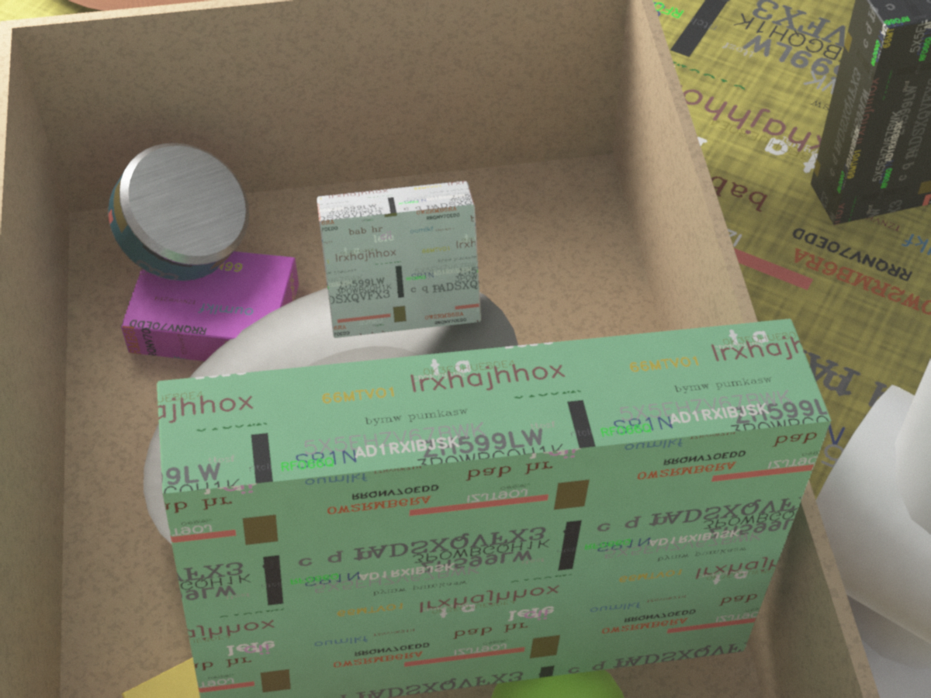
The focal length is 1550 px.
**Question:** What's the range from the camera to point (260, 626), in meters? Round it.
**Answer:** about 0.69 meters

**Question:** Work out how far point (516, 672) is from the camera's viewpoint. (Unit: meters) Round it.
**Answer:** about 0.77 meters

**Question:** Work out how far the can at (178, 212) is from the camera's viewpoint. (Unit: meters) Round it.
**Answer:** about 0.97 meters

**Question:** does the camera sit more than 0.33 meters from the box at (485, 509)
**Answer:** yes

